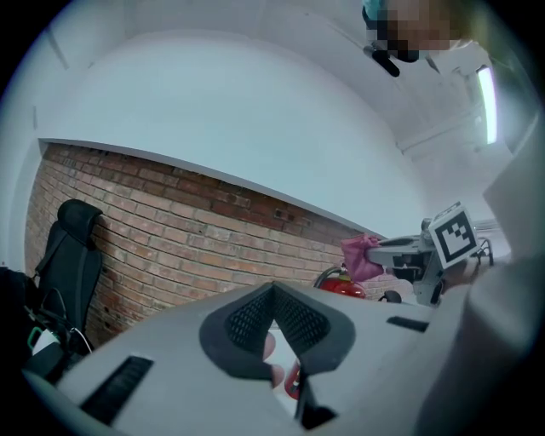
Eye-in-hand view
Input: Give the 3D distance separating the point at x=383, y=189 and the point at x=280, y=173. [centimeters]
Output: Around 91.4cm
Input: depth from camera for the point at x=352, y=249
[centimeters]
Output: Around 23.6cm
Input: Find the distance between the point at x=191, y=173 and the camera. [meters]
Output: Around 0.542m
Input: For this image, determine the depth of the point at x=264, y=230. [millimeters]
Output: Around 636mm
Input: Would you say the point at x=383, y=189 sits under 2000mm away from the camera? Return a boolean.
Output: True
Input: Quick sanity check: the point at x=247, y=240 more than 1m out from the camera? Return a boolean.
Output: False
